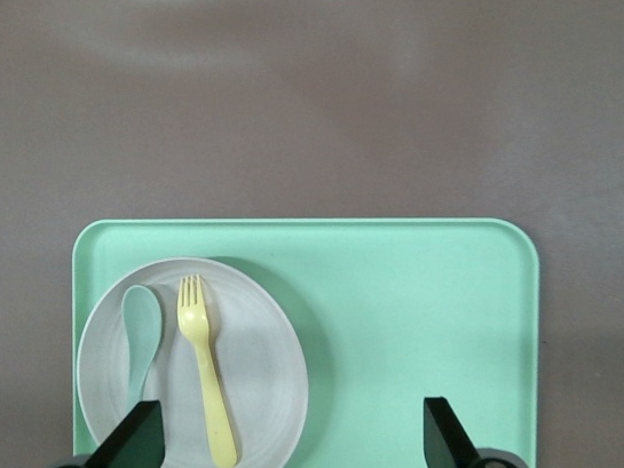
[request] Tell me how far into the scene the plate at (263, 370) sits, measured from the camera.
[reply] 354 millimeters
[request] Checking: how far is the spoon at (140, 341) from my camera right now?
[reply] 379 millimeters
[request] Which is closer: pixel (47, 271), the tray at (411, 311)?
[reply] the tray at (411, 311)
[request] Going by depth from the camera, is pixel (0, 383) the nearer one relative to pixel (283, 274)?
[reply] no
[request] Given pixel (267, 209) and pixel (131, 449), return the one farther from the camera.
[reply] pixel (267, 209)
[request] What's the depth to pixel (89, 208)?
[reply] 397 millimeters
[request] how about pixel (394, 221), is it farther than 770 millimeters from the camera
[reply] no
